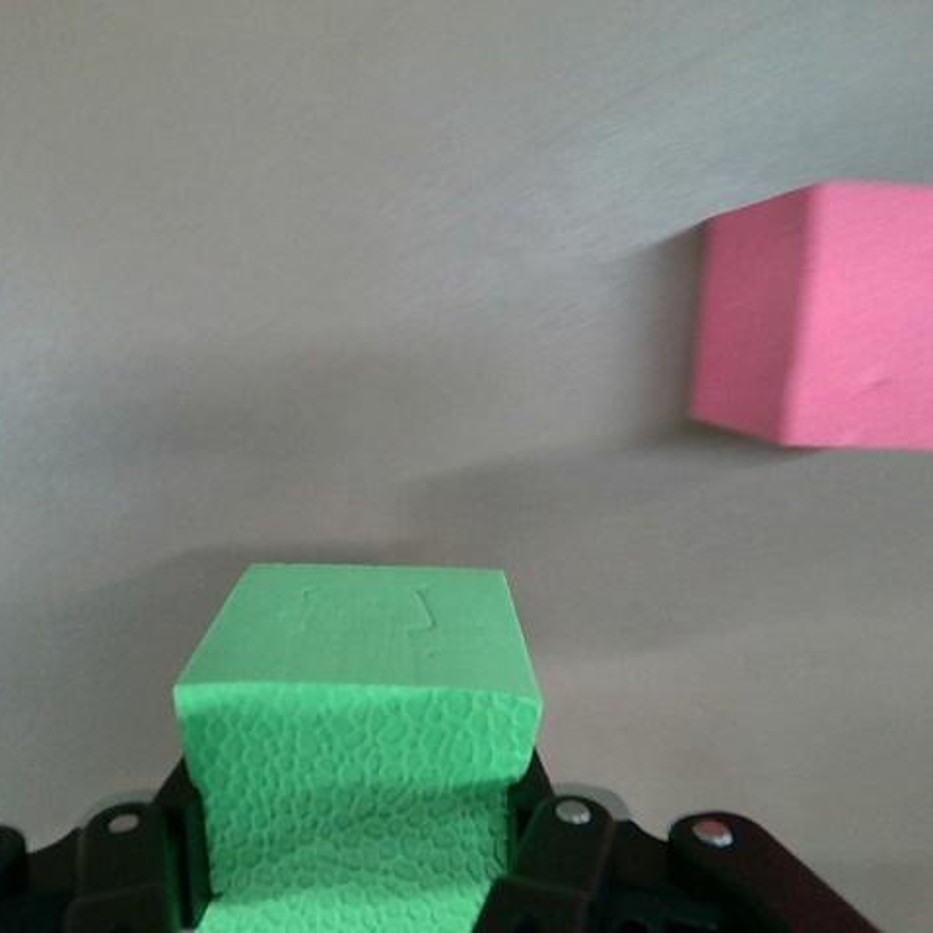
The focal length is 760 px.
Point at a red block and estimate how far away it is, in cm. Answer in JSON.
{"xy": [867, 323], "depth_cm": 17.3}
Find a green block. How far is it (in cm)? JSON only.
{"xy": [360, 749], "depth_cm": 12.0}
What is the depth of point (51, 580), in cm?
24.4
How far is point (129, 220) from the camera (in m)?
0.223
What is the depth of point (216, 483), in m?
0.238
